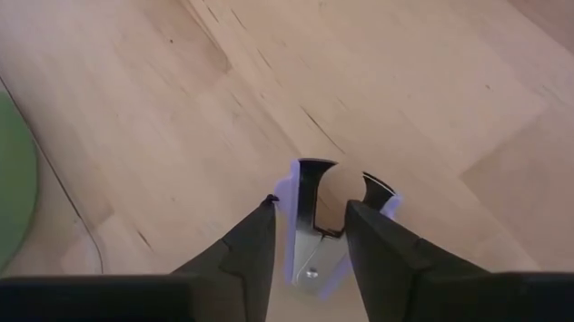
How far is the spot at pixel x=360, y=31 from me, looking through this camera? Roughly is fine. 13 centimeters
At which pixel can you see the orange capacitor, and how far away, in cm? I'd need a view that shows the orange capacitor, and this one doesn't.
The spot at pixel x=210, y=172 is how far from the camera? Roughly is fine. 14 centimeters
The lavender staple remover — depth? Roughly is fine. 12 centimeters
